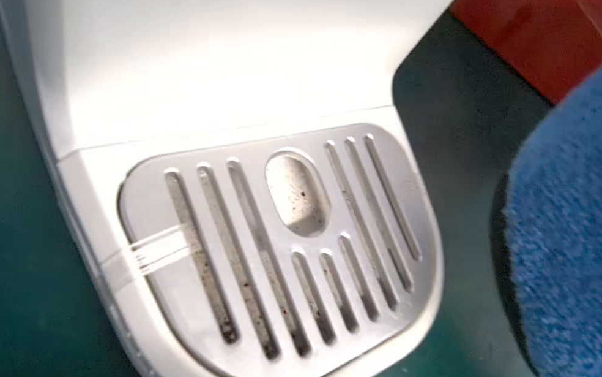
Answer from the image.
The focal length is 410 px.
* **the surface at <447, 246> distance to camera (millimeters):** 169
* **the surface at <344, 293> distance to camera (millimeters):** 122
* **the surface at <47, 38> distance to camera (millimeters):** 89
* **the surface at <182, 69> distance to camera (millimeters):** 105
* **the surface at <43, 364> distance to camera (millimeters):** 104
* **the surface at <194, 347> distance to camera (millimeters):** 98
